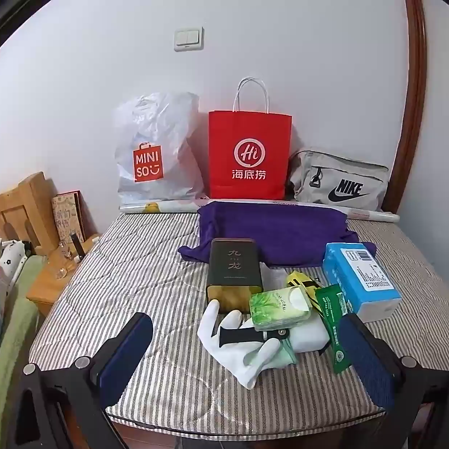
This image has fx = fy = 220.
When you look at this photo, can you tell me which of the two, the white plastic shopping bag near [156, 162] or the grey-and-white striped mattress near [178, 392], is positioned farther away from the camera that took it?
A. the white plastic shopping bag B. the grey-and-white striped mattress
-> A.
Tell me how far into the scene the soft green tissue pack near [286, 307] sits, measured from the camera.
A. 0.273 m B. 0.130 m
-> A.
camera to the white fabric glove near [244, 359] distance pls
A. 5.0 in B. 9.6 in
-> B.
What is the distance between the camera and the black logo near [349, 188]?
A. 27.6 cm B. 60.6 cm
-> B.
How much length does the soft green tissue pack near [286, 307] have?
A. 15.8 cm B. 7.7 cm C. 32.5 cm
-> B.
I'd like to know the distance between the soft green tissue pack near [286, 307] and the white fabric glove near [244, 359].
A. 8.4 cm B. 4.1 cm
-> A.
